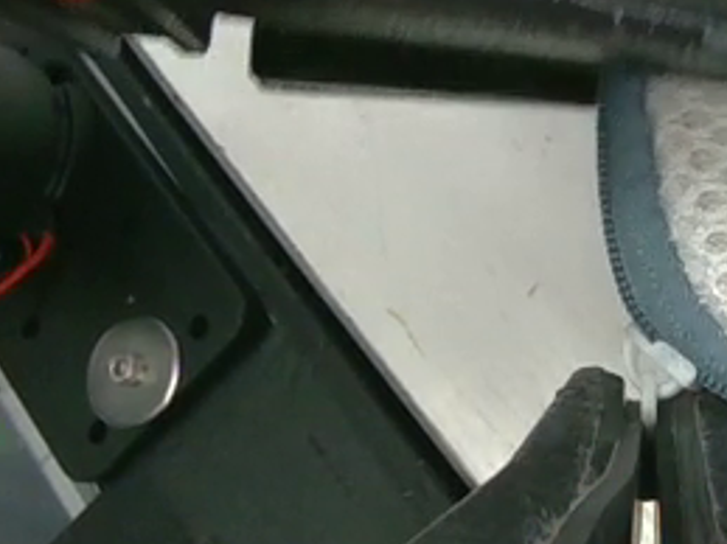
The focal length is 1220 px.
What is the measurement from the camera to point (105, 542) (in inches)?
13.98

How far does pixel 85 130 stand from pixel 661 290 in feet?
0.929

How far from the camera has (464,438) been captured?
1.013 feet

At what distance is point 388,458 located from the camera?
0.317m

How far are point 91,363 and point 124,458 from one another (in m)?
0.029

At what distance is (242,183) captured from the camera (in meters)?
0.364

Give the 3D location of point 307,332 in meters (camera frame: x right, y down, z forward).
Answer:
(-0.013, 0.016, 0.338)

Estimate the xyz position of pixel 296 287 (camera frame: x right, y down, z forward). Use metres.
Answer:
(-0.016, 0.004, 0.344)

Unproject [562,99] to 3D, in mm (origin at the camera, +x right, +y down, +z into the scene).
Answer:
(28, -25, 172)

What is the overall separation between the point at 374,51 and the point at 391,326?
0.534ft

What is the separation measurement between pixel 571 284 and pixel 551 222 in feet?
0.057

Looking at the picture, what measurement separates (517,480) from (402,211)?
23.0 centimetres

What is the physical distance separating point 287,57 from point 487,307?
0.150 metres

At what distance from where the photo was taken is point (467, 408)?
1.018 ft

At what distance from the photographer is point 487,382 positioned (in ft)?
1.014

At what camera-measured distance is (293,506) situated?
12.93 inches

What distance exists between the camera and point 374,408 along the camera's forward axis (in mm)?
322

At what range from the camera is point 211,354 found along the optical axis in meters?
0.345
